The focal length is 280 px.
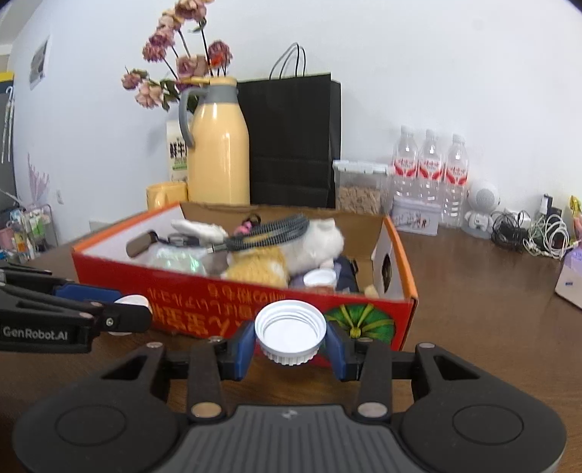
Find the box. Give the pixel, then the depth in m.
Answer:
(252,301), 0.194 m

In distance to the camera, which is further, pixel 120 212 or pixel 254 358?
pixel 120 212

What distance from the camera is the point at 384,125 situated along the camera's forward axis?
633 mm

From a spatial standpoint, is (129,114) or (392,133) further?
(129,114)

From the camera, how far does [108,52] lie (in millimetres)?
869

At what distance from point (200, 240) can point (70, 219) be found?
1531 mm

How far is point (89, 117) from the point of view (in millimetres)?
1011

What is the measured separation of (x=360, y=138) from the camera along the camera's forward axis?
2.185 ft

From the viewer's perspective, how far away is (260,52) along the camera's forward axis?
0.678m

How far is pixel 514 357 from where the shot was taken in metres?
0.192

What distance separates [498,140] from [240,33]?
76.1 cm

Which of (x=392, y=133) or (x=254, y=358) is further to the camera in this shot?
(x=392, y=133)

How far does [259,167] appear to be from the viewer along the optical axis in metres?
0.670

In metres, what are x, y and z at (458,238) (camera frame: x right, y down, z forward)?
(0.365, -0.003, 0.539)

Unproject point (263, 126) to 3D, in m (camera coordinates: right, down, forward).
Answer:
(-0.066, -0.265, 0.644)

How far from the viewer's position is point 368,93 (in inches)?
24.51

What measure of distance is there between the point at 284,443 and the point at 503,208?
760mm

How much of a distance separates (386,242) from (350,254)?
0.279 ft

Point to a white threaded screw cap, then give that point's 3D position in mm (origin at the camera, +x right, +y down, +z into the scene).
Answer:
(290, 332), at (0, 46, 132)
